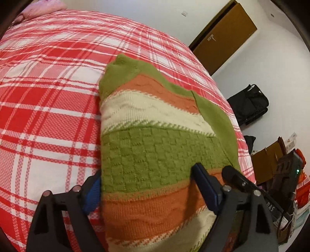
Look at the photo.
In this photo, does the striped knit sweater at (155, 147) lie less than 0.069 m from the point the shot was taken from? No
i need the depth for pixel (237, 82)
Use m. 1.711 m
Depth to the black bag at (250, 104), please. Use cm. 130.6 cm
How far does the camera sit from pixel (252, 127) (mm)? 1362 mm
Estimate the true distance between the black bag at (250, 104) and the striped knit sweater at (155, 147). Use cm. 198.0 cm
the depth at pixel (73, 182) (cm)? 7.9 cm
